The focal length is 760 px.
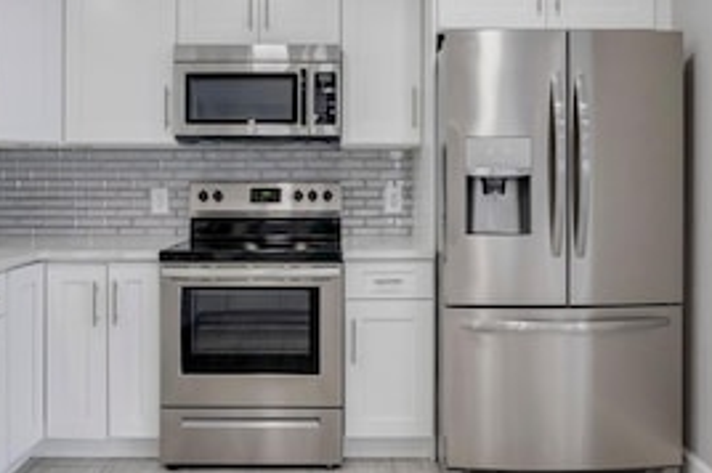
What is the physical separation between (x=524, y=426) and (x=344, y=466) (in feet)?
2.64

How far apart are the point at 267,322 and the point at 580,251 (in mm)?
1315

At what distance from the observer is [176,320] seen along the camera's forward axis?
3191 mm

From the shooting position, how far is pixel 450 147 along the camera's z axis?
3006mm

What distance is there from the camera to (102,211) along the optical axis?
3839 millimetres

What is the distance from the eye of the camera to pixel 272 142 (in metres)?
3.65

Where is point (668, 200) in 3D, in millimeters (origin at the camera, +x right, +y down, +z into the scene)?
(1227, -147, 2986)

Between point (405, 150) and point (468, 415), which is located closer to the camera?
point (468, 415)

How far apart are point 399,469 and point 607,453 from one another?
851 mm

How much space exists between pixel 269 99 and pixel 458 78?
2.93 ft

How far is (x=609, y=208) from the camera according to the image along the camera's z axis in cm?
297

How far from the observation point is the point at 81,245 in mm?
3534

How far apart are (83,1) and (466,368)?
2.42 meters

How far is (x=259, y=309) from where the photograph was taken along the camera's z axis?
3216 millimetres

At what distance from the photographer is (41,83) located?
3455 millimetres

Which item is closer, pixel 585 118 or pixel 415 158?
pixel 585 118

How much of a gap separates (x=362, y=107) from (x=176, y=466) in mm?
1783

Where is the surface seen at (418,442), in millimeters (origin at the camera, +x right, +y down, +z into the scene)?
(274, 895, 3383)

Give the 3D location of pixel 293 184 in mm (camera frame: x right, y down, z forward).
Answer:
(-310, -264, 3750)

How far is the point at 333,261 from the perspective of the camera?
10.5 ft
